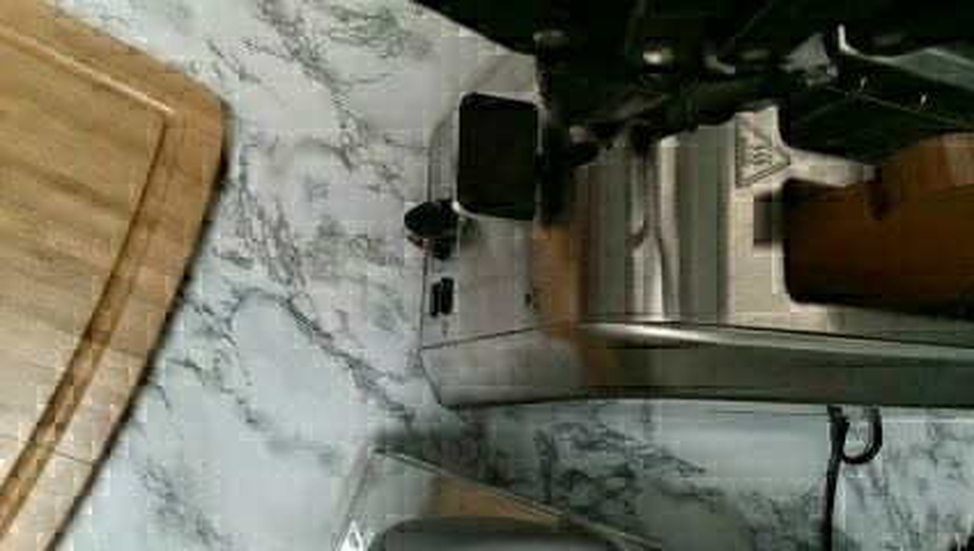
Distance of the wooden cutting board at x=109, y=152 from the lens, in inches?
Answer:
12
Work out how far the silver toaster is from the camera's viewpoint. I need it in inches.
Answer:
8
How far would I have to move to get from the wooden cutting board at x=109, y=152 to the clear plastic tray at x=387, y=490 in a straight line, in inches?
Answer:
7
